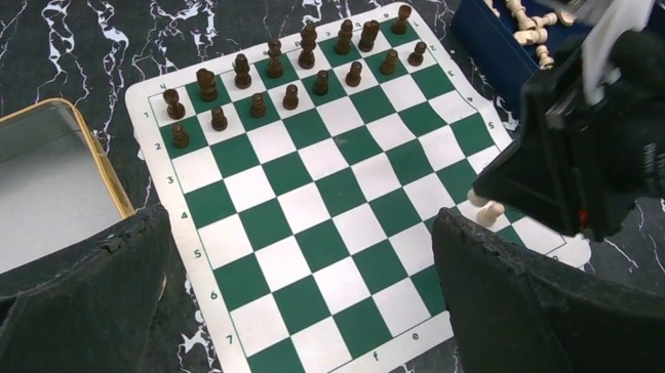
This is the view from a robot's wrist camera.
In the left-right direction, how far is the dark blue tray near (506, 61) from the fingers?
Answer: right 20.2 cm
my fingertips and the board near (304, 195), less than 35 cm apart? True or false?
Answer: true
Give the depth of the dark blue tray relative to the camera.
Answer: 44.3 cm
